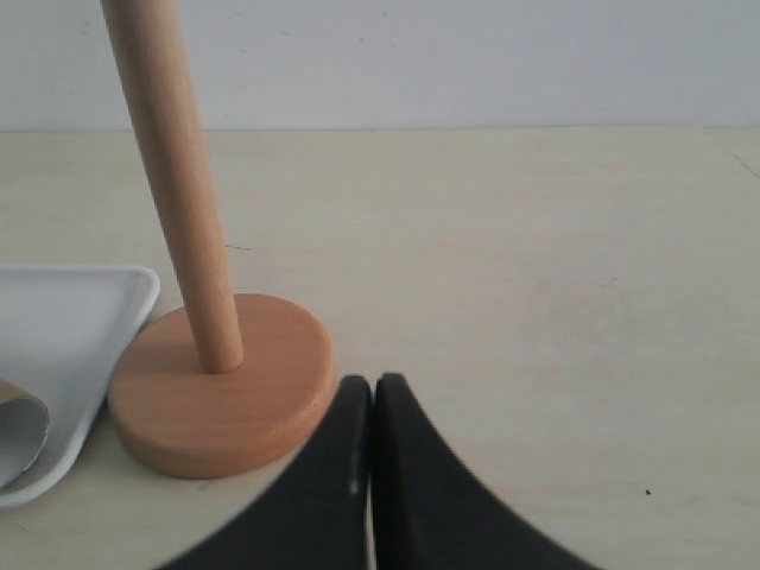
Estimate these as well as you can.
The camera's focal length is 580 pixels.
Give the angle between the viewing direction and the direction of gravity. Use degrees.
53 deg.
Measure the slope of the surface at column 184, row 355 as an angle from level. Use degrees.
1 deg.
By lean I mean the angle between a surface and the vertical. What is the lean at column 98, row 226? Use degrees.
90 deg.
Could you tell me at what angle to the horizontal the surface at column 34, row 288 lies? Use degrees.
1 deg.
